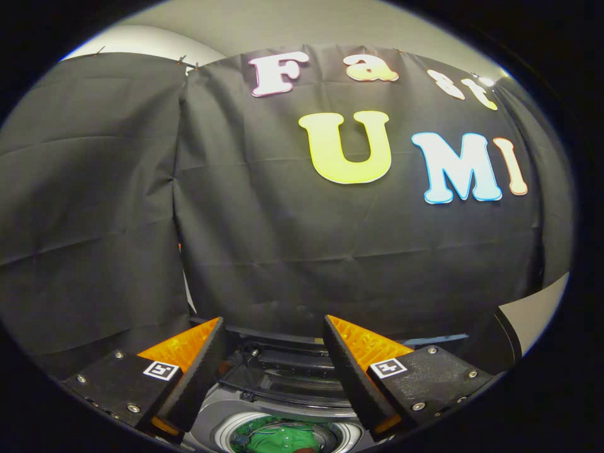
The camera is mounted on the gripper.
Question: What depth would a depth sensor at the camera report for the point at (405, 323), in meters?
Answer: 0.649 metres

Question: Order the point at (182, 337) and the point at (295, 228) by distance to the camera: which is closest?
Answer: the point at (182, 337)

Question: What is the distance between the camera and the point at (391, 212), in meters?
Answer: 0.667 metres

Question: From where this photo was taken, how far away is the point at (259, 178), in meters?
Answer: 0.672 metres

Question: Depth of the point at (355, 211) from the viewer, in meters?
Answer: 0.685 metres

